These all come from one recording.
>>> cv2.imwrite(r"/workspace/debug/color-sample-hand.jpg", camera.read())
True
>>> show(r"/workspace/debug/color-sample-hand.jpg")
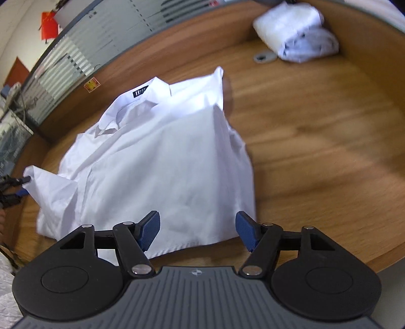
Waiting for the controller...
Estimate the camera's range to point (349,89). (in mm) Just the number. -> 201
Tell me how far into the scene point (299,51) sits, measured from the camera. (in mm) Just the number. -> 263
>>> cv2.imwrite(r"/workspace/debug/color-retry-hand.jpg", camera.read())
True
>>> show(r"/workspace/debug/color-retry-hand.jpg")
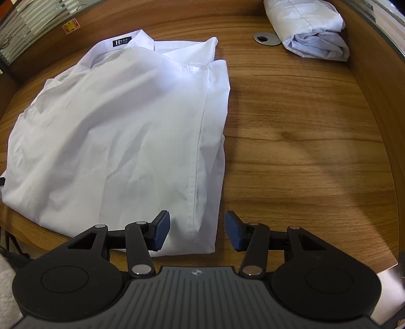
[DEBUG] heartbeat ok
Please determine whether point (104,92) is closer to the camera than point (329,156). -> nope
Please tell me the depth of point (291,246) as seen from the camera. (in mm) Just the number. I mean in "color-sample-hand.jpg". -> 76
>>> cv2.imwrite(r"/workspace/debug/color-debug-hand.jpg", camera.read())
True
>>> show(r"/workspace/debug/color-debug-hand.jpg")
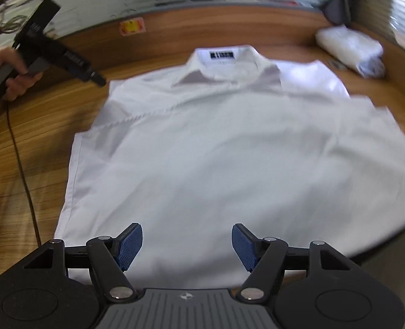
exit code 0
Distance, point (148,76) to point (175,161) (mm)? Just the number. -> 260
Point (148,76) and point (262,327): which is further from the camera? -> point (148,76)
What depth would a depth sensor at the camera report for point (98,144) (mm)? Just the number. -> 321
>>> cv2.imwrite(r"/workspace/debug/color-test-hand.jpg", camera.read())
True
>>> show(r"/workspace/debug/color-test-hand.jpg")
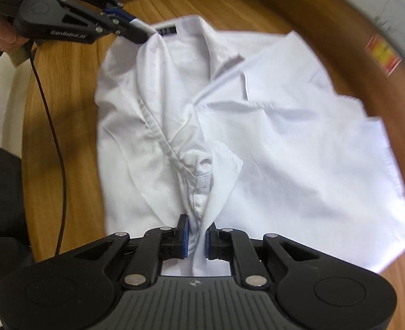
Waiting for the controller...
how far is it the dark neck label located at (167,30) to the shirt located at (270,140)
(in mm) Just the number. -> 252
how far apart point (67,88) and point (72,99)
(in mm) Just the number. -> 37
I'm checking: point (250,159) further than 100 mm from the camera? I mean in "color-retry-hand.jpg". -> yep
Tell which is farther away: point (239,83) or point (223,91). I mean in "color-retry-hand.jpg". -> point (239,83)
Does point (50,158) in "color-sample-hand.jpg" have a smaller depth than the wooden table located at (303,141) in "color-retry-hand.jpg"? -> nope
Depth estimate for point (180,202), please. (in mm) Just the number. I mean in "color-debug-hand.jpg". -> 244
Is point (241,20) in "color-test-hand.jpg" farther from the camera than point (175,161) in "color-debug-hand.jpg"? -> yep
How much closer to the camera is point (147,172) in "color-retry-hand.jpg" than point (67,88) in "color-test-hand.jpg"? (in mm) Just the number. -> 107
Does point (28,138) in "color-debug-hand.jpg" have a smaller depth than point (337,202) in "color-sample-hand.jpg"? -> nope
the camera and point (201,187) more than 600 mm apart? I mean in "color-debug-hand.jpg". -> nope
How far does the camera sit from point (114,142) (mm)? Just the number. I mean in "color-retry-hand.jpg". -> 215
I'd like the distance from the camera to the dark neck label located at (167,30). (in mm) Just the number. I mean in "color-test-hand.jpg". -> 295
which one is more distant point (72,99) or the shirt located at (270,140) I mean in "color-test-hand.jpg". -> point (72,99)
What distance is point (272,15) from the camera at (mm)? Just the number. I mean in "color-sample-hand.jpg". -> 311
